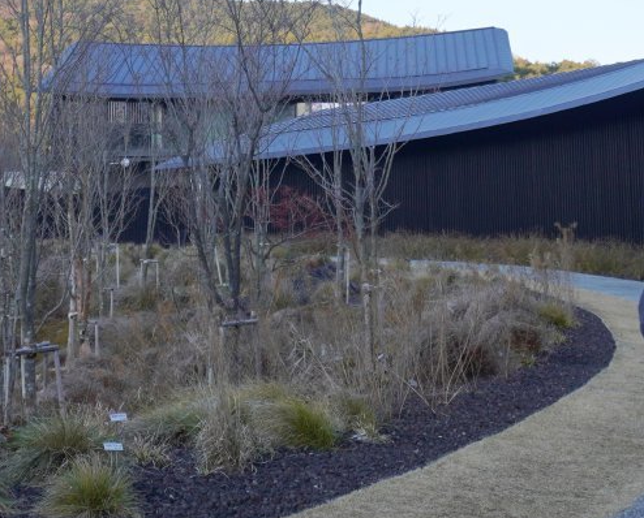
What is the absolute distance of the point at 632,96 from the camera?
70.5 feet

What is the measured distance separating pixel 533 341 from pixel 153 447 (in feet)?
14.4

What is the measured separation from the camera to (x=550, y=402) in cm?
770

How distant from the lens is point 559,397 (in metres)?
7.89

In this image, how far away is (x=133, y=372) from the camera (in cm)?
1103

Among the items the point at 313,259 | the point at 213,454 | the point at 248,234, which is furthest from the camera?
the point at 313,259

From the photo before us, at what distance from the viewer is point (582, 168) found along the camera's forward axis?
2353cm

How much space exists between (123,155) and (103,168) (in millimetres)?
3491

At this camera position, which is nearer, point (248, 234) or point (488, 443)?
point (488, 443)

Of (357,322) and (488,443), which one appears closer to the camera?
(488,443)

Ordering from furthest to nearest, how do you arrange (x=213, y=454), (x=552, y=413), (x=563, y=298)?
(x=563, y=298) > (x=552, y=413) > (x=213, y=454)

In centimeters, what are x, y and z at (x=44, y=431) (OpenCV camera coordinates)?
(-126, 78, 600)

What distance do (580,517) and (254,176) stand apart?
7722mm

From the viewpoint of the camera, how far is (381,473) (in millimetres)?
5884

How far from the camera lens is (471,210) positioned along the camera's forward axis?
89.4ft

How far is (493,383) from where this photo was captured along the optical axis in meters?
8.38

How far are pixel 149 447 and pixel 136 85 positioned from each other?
921cm

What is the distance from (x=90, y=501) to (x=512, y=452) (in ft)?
7.27

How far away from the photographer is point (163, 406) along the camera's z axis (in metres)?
7.65

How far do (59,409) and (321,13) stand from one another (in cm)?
1170

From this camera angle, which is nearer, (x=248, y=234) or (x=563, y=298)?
(x=563, y=298)

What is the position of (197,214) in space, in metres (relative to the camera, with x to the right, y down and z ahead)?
(-1.00, -0.37, 10.37)

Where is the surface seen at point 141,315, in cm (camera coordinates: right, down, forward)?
(-210, 65, 1512)
